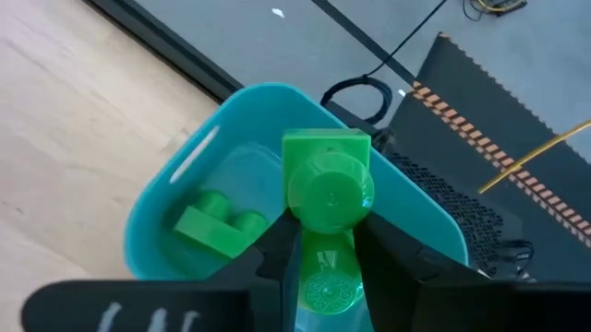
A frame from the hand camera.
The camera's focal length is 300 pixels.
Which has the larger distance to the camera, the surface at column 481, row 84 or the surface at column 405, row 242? surface at column 481, row 84
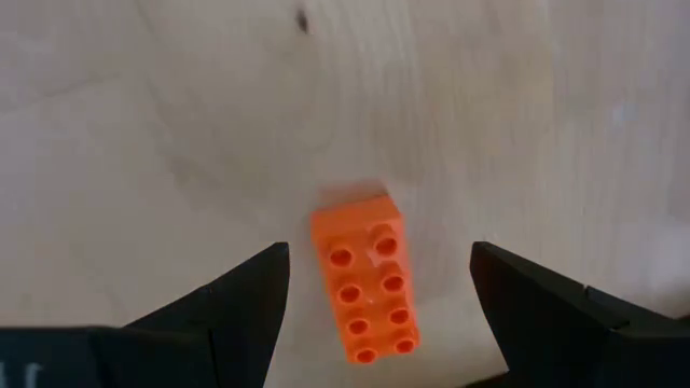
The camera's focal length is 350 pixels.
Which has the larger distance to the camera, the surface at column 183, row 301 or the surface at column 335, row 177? surface at column 335, row 177
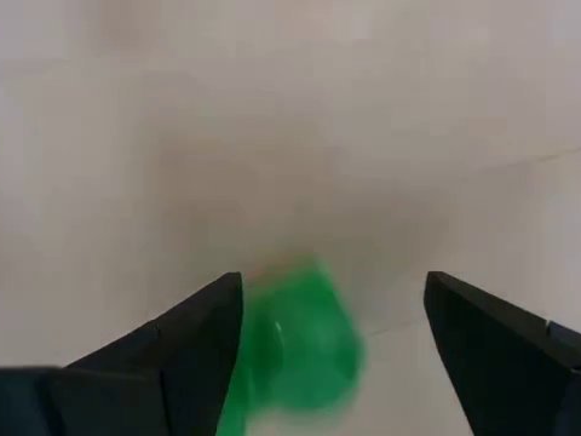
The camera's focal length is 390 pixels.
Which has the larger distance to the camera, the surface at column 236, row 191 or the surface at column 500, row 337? surface at column 236, row 191
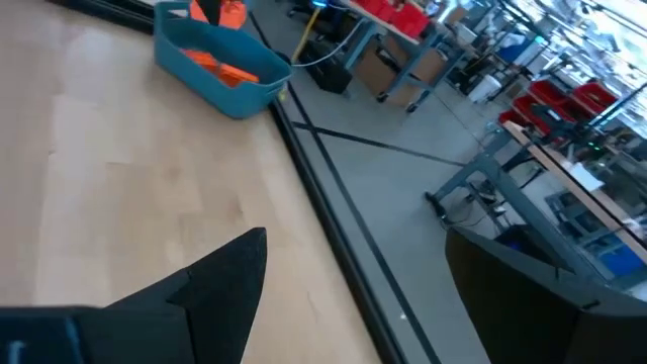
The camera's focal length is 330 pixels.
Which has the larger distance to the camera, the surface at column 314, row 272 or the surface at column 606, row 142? surface at column 606, row 142
